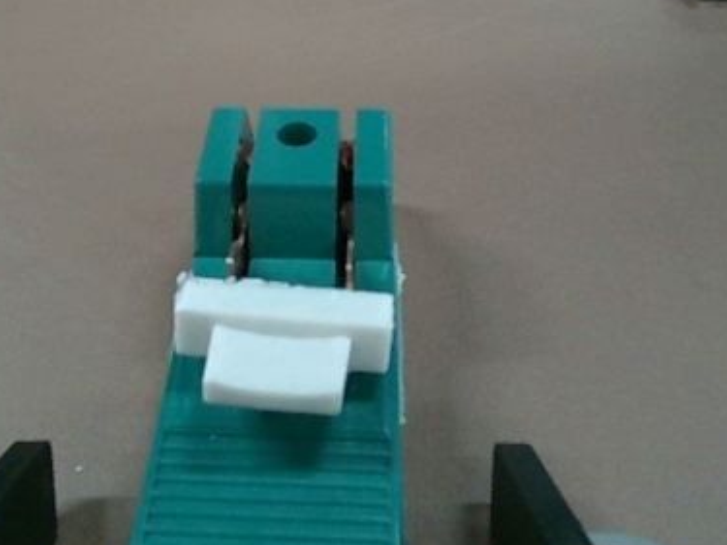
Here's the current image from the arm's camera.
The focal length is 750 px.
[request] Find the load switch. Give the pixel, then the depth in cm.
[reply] column 278, row 402, 12.1 cm
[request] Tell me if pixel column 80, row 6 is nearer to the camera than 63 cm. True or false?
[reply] true
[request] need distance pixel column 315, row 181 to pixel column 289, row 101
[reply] roughly 11.0 cm
